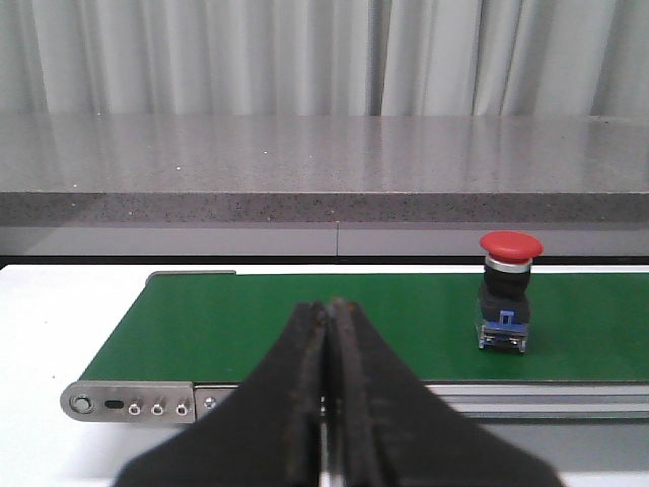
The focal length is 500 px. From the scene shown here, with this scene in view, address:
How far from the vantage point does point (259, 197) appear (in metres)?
0.590

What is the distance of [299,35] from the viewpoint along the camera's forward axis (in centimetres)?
97.9

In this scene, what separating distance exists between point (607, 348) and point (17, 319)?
1.728ft

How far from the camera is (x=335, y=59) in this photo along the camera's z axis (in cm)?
100.0

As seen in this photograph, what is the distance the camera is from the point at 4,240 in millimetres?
619

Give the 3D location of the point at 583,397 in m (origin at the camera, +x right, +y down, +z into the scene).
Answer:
(0.158, 0.108, 0.307)

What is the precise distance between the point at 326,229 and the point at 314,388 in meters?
0.532

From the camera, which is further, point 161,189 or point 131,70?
point 131,70

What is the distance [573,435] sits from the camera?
35.4 centimetres

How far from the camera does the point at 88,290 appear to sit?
558 mm

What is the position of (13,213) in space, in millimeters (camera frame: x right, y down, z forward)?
(-372, -9, 598)

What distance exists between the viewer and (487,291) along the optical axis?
34.5 cm

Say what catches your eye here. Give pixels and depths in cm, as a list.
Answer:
- green conveyor belt (233, 327): 36.8 cm
- red mushroom-head push button (507, 289): 33.6 cm

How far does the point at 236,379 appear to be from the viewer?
31.1 cm

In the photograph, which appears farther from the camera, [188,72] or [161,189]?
[188,72]

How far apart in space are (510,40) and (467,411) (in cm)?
86.2

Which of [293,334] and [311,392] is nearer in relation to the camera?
[311,392]

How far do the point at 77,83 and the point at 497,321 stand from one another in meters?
0.981
